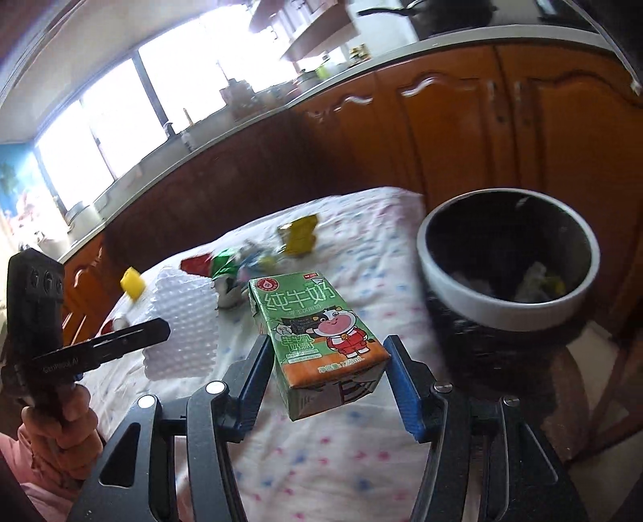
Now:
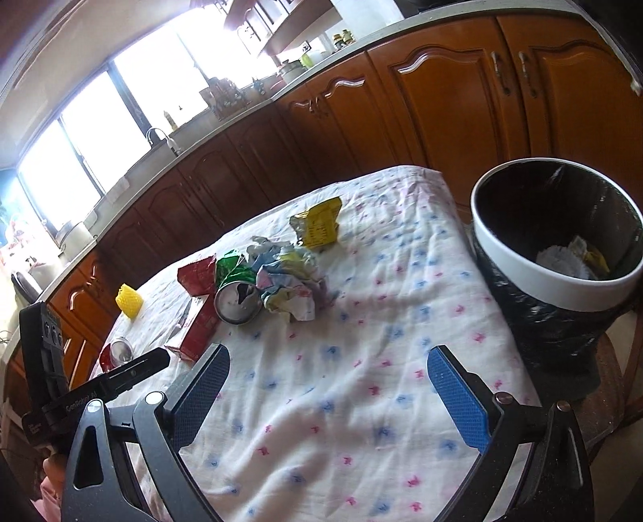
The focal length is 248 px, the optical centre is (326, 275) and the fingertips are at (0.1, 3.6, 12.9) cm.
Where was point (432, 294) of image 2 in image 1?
[371, 300]
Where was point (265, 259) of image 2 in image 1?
[250, 260]
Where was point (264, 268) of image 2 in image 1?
[245, 267]
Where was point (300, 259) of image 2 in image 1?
[275, 262]
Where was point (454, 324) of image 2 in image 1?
[382, 324]
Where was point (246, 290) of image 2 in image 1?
[233, 283]
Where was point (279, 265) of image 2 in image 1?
[256, 266]
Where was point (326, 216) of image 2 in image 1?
[306, 229]
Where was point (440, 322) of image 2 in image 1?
[370, 322]
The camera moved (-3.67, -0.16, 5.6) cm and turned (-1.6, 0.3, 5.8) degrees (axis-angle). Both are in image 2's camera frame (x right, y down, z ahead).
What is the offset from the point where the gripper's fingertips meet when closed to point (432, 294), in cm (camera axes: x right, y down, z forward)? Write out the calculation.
Match in image 1: (371, 300)
Lens distortion: too large to triangulate
Depth ≈ 17.6 cm
Right of the camera ≈ 8.0 cm
Down from the camera ≈ 1.4 cm
From the fingertips = (right, down, depth) − fingertips = (8.0, 1.4, 17.6) − (0.1, 3.6, 12.9) = (7.9, -2.2, 4.7) cm
Is that point where the fingertips would close? no
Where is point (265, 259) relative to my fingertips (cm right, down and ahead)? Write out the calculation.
Match in image 1: (250, 260)
Lens distortion: too large to triangulate
Depth ≈ 26.4 cm
Right of the camera = (x − centre x) × depth ÷ focal length = (265 − 326) × 26.4 ÷ 248 = -6.5 cm
Down from the camera = (y − centre y) × depth ÷ focal length = (259 − 275) × 26.4 ÷ 248 = -1.7 cm
From the fingertips = (right, down, depth) − fingertips = (-6.5, -1.7, 26.4) − (0.1, 3.6, 12.9) = (-6.6, -5.3, 13.5) cm
Is that point where the fingertips would close? no
